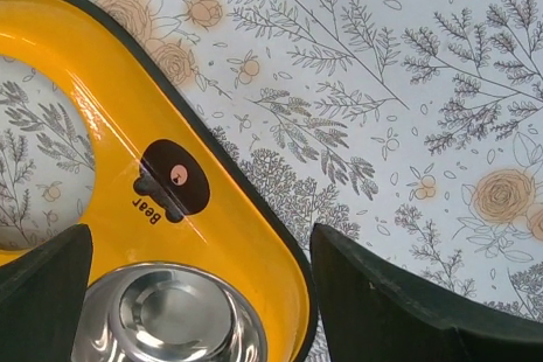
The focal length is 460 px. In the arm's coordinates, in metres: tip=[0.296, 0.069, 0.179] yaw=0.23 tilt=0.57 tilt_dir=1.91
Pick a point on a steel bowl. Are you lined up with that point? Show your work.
Steel bowl: at (169, 350)
Spot straight below the gripper: (221, 130)
Offset right in the image ≈ -0.040 m
Offset up in the image ≈ -0.181 m
Image right, in the arm's axes = (cos(yaw), sin(yaw)) = (cos(0.23), sin(0.23)) = (0.974, 0.228)
Image up, in the arm's axes = (-sin(yaw), cos(yaw)) = (-0.228, 0.974)
Move = offset right × image right + offset up × image up = -0.040 × (0.974, 0.228) + (-0.181) × (-0.228, 0.974) = (0.002, -0.185) m
New position = tip + move = (0.296, 0.069) + (0.002, -0.185) = (0.298, -0.116) m
Distance to move = √(0.002² + (-0.185)²) = 0.185 m
Lined up (within 0.02 m)? 0.185 ≥ 0.02, so no
